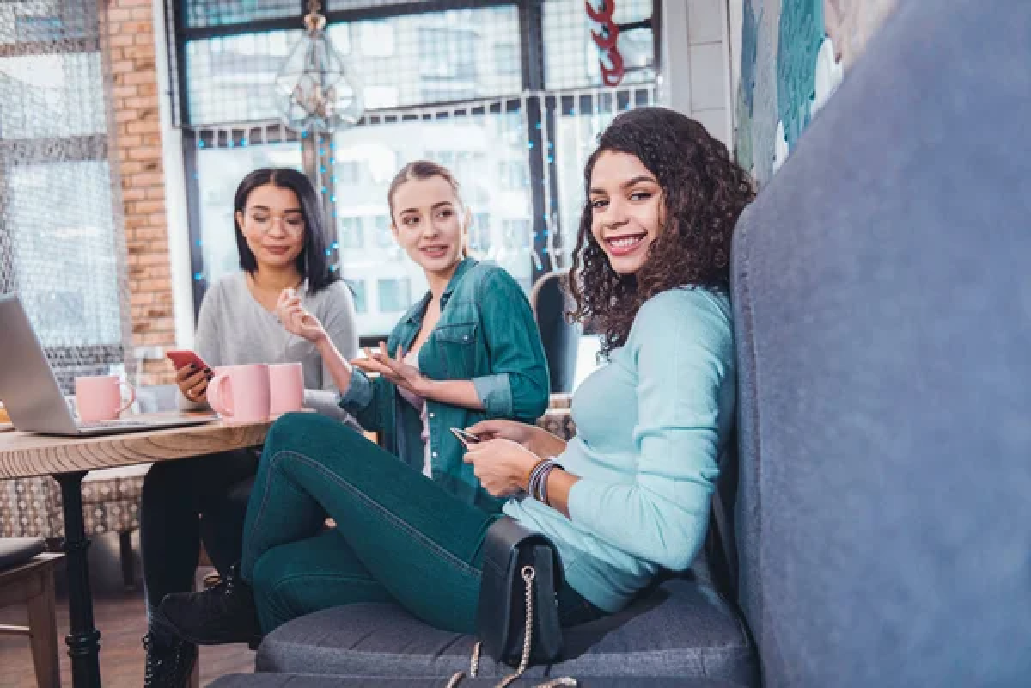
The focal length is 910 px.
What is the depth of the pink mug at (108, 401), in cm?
182.2
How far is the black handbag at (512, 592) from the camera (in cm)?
94.6
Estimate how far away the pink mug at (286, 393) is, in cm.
175.6
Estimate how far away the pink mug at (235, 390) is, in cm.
165.5
